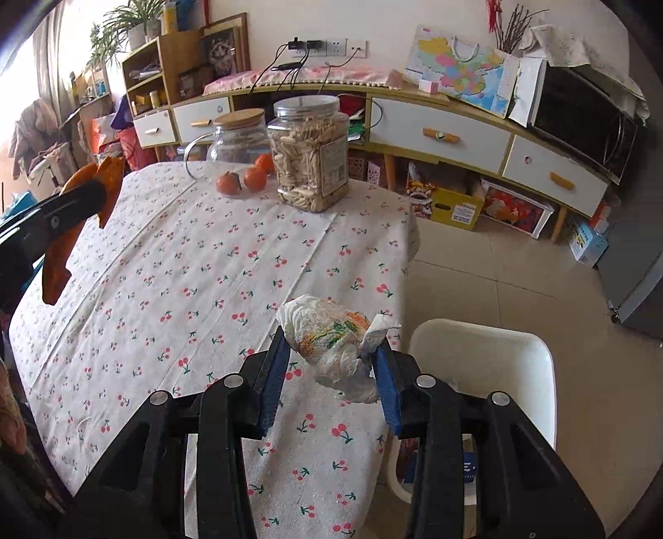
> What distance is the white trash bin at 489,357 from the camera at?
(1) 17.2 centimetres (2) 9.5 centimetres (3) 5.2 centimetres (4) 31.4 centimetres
4
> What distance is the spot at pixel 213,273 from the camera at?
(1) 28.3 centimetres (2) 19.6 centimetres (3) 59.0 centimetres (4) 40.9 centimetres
1
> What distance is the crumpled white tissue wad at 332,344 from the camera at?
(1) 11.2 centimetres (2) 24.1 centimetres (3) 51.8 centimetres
1
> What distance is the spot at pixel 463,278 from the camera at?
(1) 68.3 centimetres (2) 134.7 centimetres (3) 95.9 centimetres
1
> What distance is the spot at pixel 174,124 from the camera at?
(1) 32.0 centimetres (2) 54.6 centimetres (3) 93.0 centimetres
3
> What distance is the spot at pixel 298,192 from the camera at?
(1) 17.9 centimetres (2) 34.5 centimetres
2
